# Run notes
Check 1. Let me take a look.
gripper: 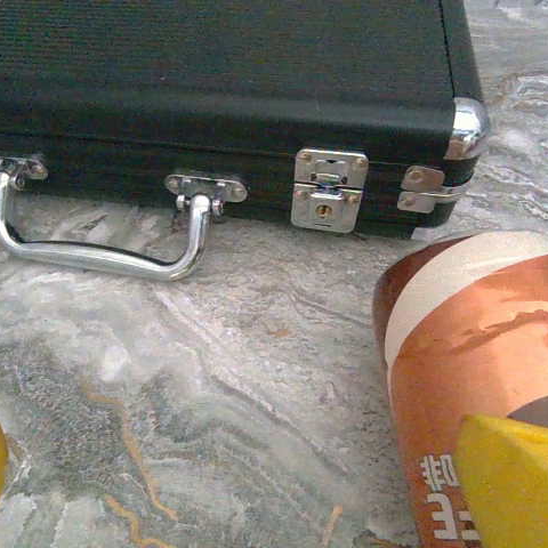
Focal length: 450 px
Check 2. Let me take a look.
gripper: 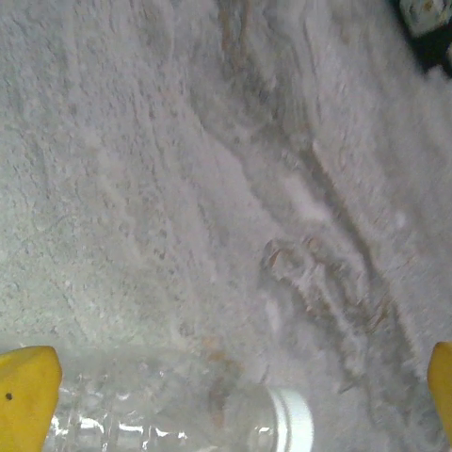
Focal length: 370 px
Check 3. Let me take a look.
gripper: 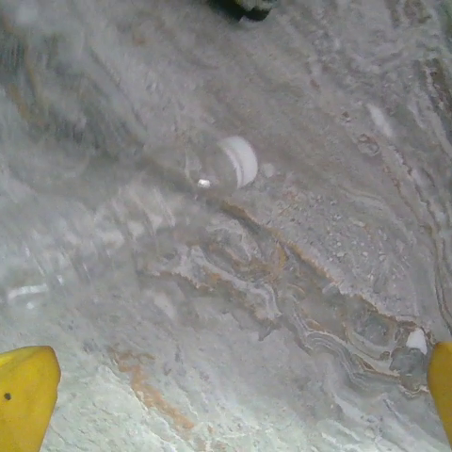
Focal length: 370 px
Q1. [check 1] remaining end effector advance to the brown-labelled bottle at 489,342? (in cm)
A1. 1.8 cm

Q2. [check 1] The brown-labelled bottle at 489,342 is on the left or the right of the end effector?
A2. Right

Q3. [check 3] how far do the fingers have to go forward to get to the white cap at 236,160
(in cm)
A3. 18.1 cm

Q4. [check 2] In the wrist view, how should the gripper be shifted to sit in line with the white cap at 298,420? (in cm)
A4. Right by 2.4 cm / down by 6.3 cm

